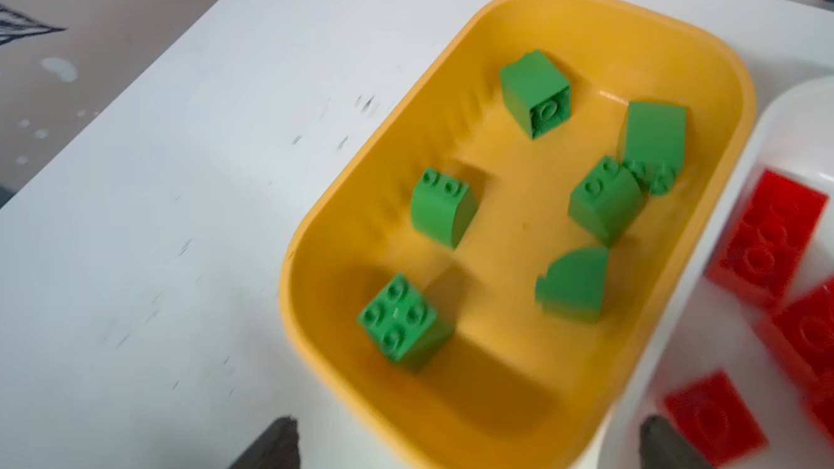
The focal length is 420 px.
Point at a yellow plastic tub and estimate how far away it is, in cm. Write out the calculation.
Position in the image: (494, 418)
Opposite edges: (382, 436), (642, 9)
Span in pixels = sqrt((642 - 382)**2 + (436 - 9)**2) = 500 px
True span ~ 24.3 cm
Distance = focal length * true span / span in pixels = 420 * 24.3 / 500 = 20.4 cm
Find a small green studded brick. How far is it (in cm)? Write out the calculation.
Position in the image: (536, 91)
Opposite edges: (517, 61), (556, 126)
Span in pixels = sqrt((556 - 517)**2 + (126 - 61)**2) = 76 px
True span ~ 4.9 cm
Distance = focal length * true span / span in pixels = 420 * 4.9 / 76 = 27.1 cm
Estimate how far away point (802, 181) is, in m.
0.24
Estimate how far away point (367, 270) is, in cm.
26.5
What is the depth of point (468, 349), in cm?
23.8
